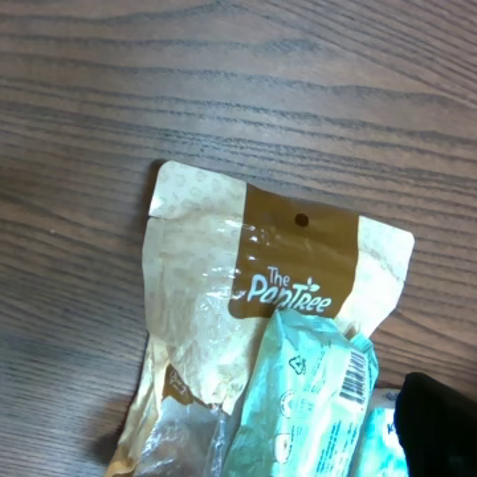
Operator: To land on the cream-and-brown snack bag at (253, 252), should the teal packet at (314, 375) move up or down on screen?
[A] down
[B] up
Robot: B
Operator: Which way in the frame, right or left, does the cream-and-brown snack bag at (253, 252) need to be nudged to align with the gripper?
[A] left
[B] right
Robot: A
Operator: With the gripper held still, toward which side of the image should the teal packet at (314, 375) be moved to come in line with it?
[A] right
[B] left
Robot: B
